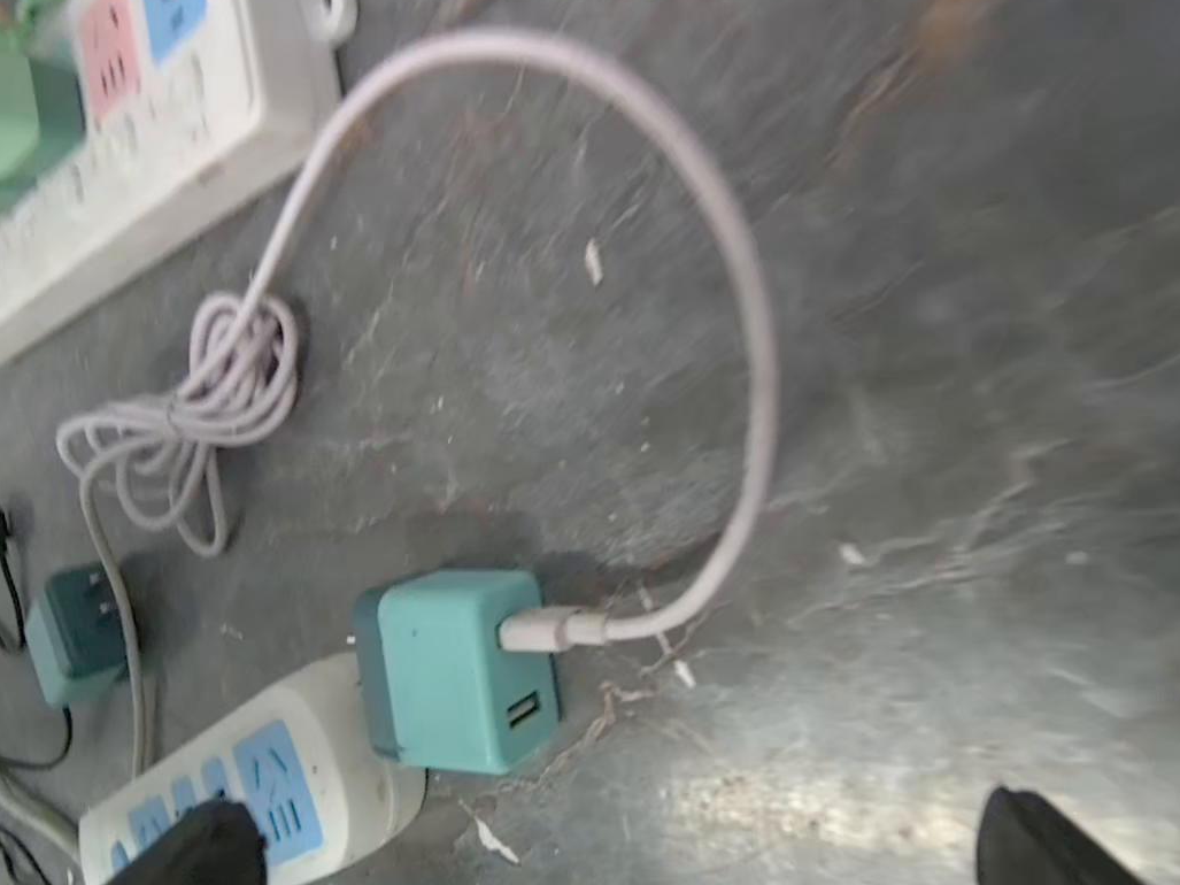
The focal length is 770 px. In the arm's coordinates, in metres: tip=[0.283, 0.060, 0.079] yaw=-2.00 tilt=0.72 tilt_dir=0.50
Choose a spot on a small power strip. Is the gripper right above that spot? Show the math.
Small power strip: pixel (200, 27)
Where the gripper would land: (816, 640)
Offset right in the image ~ -0.165 m
Offset up in the image ~ 0.138 m
Image right, in the arm's axes = (cos(yaw), sin(yaw)) = (cos(-2.00), sin(-2.00)) = (-0.416, -0.909)
Image up, in the arm's axes = (-sin(yaw), cos(yaw)) = (0.909, -0.416)
Move = offset right * image right + offset up * image up = -0.165 * (-0.416, -0.909) + 0.138 * (0.909, -0.416) = (0.194, 0.093) m
Target = tip + move = (0.283, 0.060) + (0.194, 0.093) = (0.477, 0.153) m
Distance to move = sqrt(0.194**2 + 0.093**2) = 0.215 m
Lined up (within 0.02 m)? 0.215 >= 0.02, so no
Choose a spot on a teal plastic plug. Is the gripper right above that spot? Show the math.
Teal plastic plug: pixel (461, 701)
Where the gripper would land: (816, 640)
Offset right in the image ~ -0.077 m
Offset up in the image ~ -0.022 m
Image right, in the arm's axes = (cos(yaw), sin(yaw)) = (cos(-2.00), sin(-2.00)) = (-0.416, -0.909)
Image up, in the arm's axes = (-sin(yaw), cos(yaw)) = (0.909, -0.416)
Move = offset right * image right + offset up * image up = -0.077 * (-0.416, -0.909) + (-0.022) * (0.909, -0.416) = (0.012, 0.079) m
Target = tip + move = (0.283, 0.060) + (0.012, 0.079) = (0.295, 0.139) m
Distance to move = sqrt(0.012**2 + 0.079**2) = 0.080 m
Lined up (within 0.02 m)? 0.080 >= 0.02, so no
